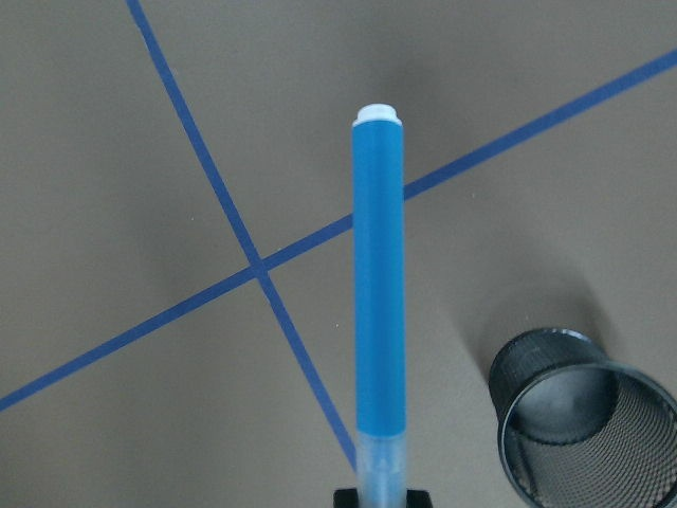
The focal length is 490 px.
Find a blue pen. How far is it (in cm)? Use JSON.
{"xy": [377, 127], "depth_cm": 13.1}
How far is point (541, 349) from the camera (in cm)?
30.0
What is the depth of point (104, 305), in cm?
41.3
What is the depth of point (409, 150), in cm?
35.4
